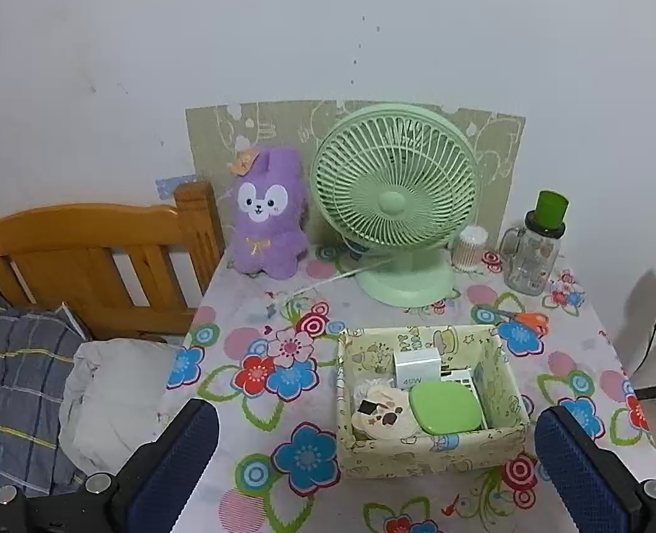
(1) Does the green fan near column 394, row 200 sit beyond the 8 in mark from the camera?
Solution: yes
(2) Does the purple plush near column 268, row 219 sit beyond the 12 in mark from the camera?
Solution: yes
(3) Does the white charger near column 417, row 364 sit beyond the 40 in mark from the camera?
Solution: no
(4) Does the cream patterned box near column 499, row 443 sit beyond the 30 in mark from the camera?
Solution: no
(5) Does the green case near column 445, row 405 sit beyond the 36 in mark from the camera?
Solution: no
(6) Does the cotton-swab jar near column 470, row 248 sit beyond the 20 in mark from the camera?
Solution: yes
